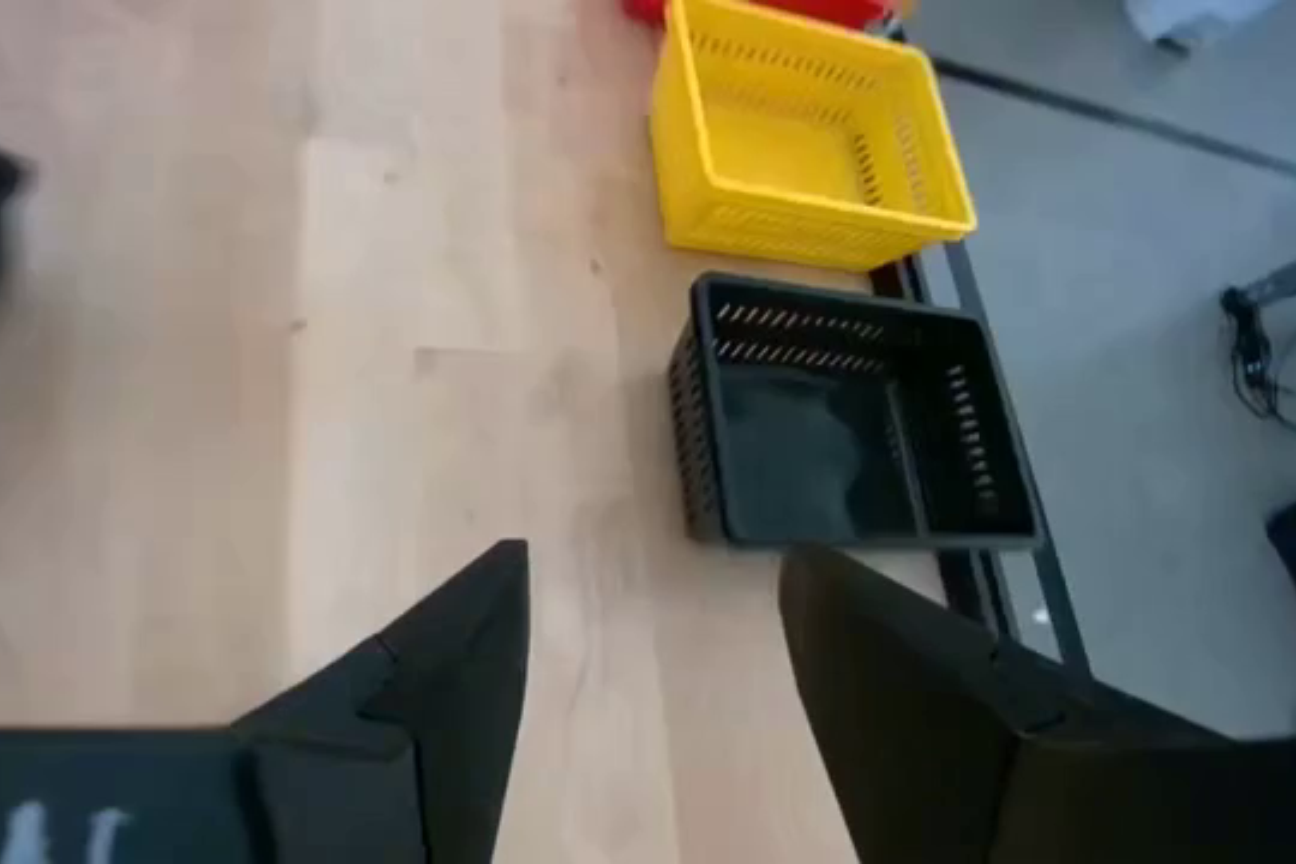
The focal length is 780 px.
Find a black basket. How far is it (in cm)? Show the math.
Position in the image: (841, 404)
Opposite edges: (854, 296), (854, 543)
Size in pixels = 543 - 296 = 247 px
Real size ≈ 11.3 cm
Depth = focal length * real size / size in pixels = 780 * 11.3 / 247 = 35.7 cm
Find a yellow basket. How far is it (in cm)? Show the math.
Position in the image: (807, 164)
Opposite edges: (652, 116), (956, 159)
Size in pixels = sqrt((956 - 652)^2 + (159 - 116)^2) = 307 px
Real size ≈ 15.4 cm
Depth = focal length * real size / size in pixels = 780 * 15.4 / 307 = 39.1 cm
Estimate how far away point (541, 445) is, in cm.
32.2
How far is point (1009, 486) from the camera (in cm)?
33.9
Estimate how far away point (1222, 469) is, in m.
1.866
